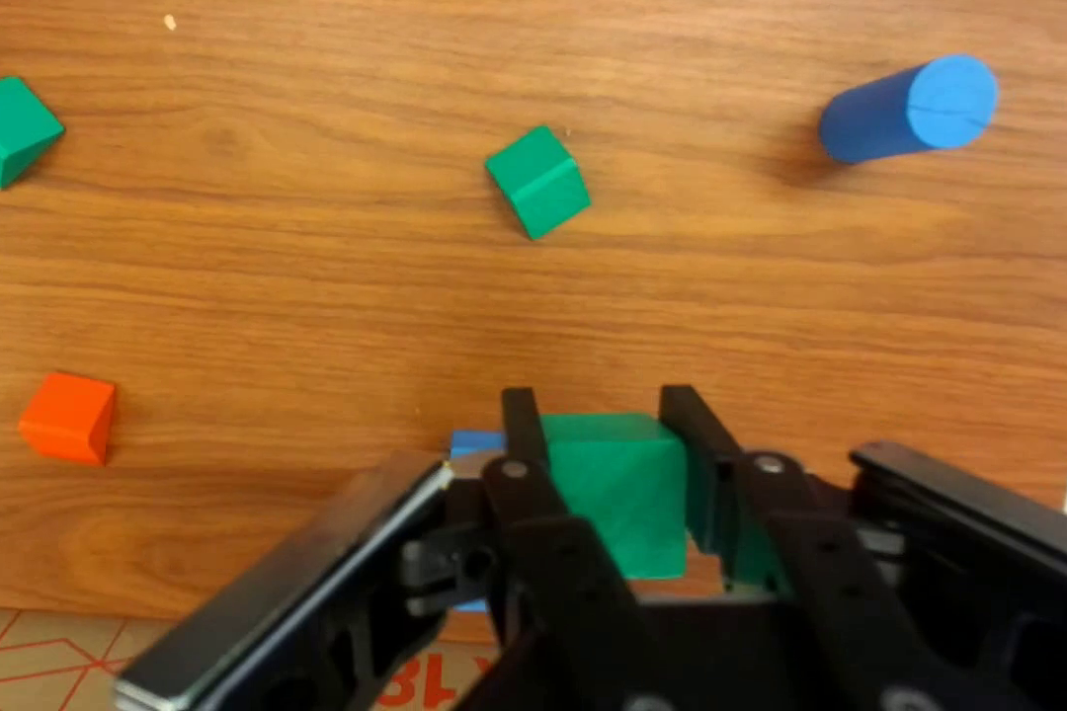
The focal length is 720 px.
> Would cropping away the right half of this picture keep the orange block at (65, 421) in view? Answer in JSON.
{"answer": "yes"}
> Which of the blue cylinder at (922, 110) or the orange block at (65, 421) could be slid left, as the camera sees it, without getting any closer to the other? Answer in JSON.
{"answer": "the orange block"}
> Suppose a straight sweep across the picture passes the blue cylinder at (922, 110) and then the green cube at (4, 129). Does it end on the right or left side? Answer in JSON.
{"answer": "left"}
